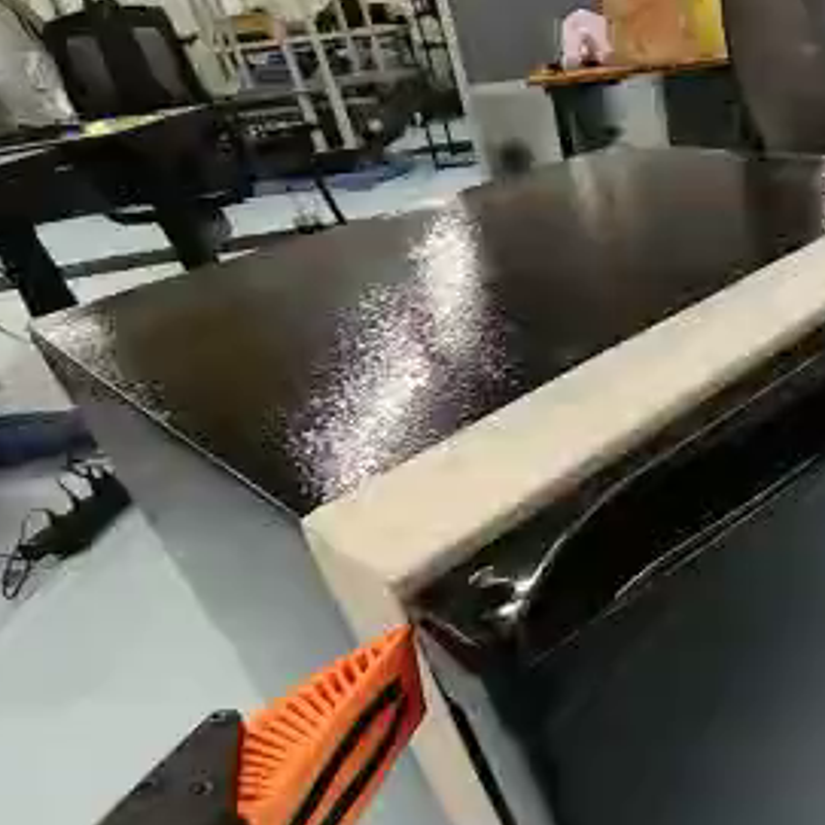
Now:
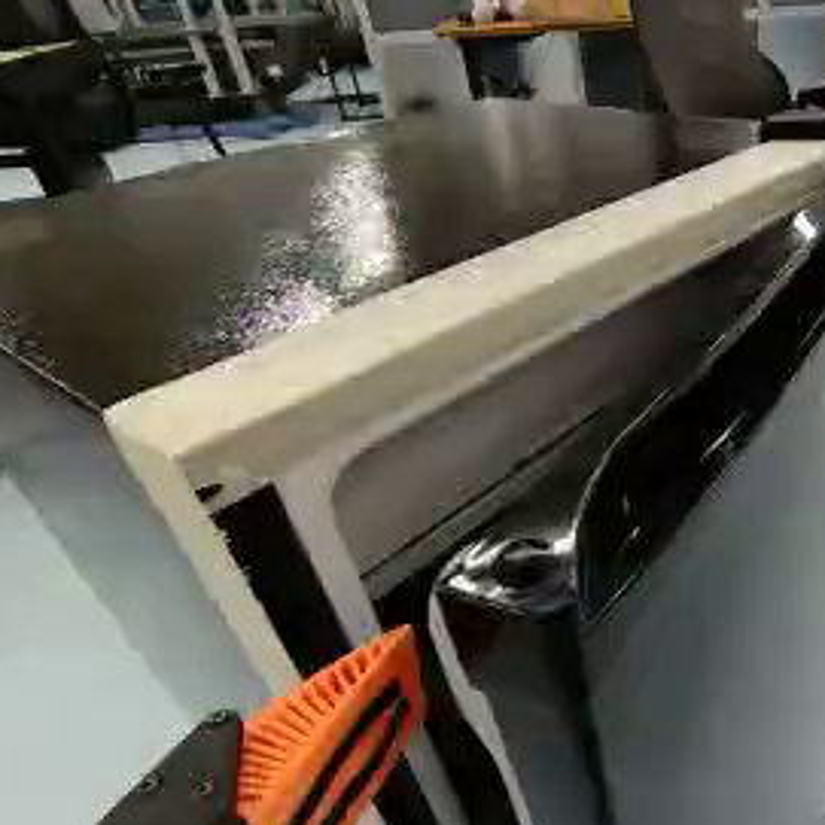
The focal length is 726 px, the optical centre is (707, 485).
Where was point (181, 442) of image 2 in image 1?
[388, 568]
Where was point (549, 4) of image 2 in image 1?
[636, 49]
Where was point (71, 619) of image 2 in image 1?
[191, 655]
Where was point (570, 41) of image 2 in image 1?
[654, 82]
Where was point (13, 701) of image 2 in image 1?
[137, 736]
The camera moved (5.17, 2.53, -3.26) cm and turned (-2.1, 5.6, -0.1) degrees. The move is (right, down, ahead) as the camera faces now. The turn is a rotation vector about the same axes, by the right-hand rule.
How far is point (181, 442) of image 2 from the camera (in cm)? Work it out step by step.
Match in image 1: (388, 568)
Lens distortion: small
Without the rotation = (388, 568) rotated by (2.1, -5.6, 0.1) degrees = (300, 544)
Parallax in x = 300 − 181 = 119 px
Pixels from centre = 300 − 707 = -407 px
Depth = (focal length × move right − pixels from centre × move ahead) ÷ parallax = (726 × 5.17 − (-407) × (-3.26)) ÷ 119 = (3753.42 − 1326.82) ÷ 119 = 2426.6 ÷ 119 = 20.4 cm
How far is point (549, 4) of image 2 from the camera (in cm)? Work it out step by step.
Match in image 1: (636, 49)
Lens distortion: small
Without the rotation = (636, 49) rotated by (2.1, -5.6, 0.1) degrees = (562, 5)
Parallax in x = 562 − 549 = 13 px
Pixels from centre = 562 − 707 = -145 px
Depth = (focal length × move right − pixels from centre × move ahead) ÷ parallax = (726 × 5.17 − (-145) × (-3.26)) ÷ 13 = (3753.42 − 472.7) ÷ 13 = 3280.72 ÷ 13 = 252.4 cm
